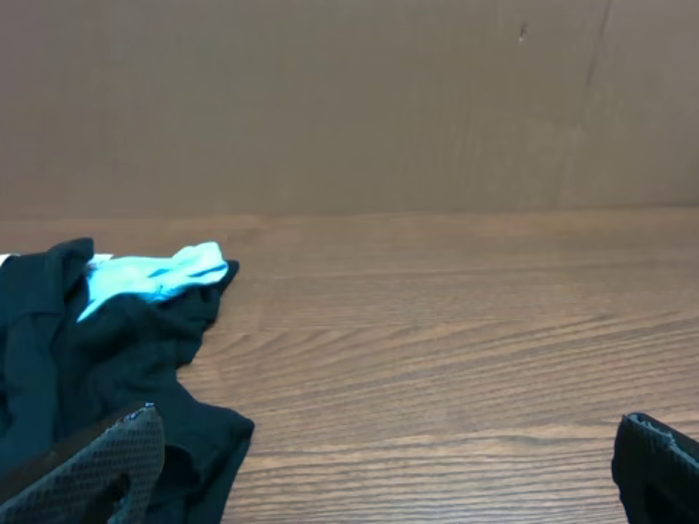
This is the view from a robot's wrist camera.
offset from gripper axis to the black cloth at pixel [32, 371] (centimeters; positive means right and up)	[-21.4, -10.9]
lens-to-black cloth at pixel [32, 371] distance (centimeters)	27.9
